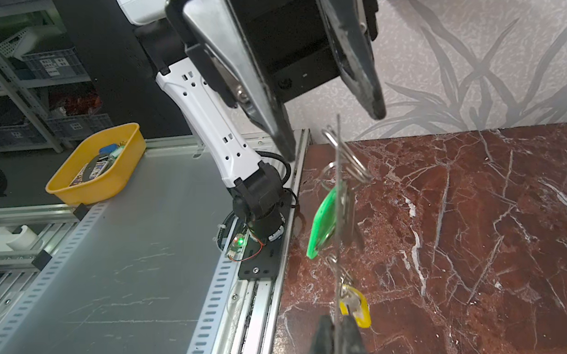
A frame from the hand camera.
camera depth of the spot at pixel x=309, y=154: 0.782 m
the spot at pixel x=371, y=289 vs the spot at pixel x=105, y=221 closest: the spot at pixel x=371, y=289
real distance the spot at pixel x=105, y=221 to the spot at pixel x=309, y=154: 0.484 m
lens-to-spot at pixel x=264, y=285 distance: 0.564 m
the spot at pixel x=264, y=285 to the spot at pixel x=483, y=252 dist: 0.375 m
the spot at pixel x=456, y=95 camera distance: 0.707 m
